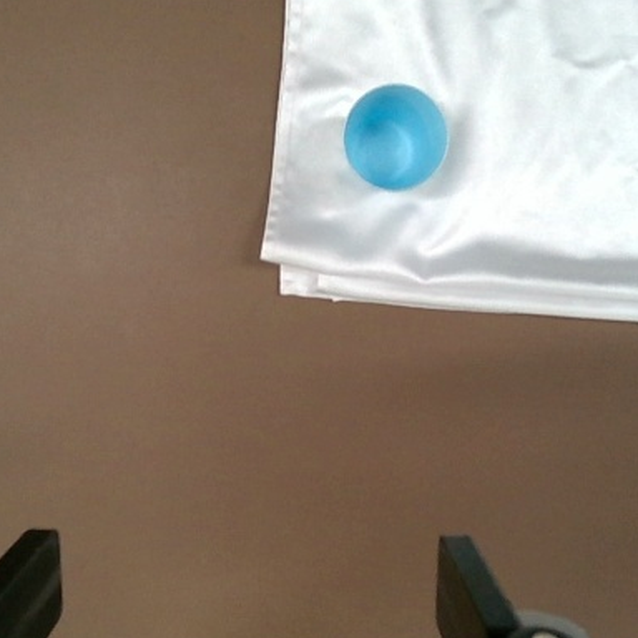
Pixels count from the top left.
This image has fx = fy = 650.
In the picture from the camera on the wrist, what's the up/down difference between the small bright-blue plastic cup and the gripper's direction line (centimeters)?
18.1 up
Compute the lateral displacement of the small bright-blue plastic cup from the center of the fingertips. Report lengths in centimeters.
8.9 right
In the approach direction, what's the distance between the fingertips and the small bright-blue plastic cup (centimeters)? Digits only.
34.3
